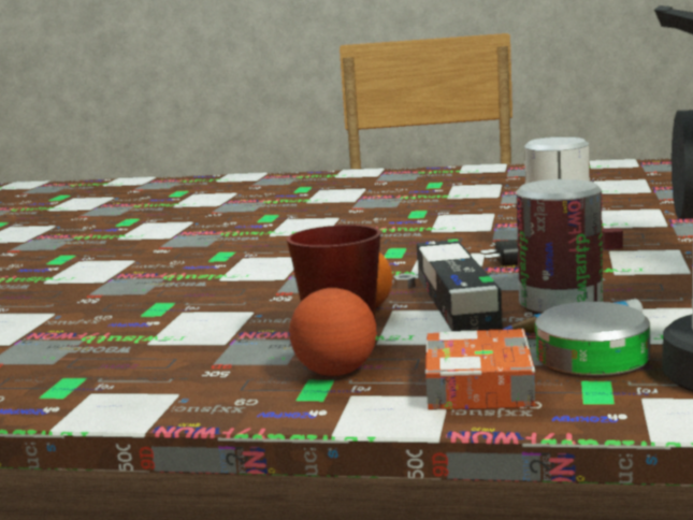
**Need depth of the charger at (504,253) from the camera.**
105.3 cm.

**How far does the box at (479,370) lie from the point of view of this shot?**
70.0 cm.

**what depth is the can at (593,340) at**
73.5 cm.

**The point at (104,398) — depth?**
77.6 cm.

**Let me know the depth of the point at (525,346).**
74.0 cm.

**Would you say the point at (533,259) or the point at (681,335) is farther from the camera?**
The point at (533,259).

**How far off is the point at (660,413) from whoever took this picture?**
67.9 cm.

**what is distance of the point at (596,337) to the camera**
73.6 cm.

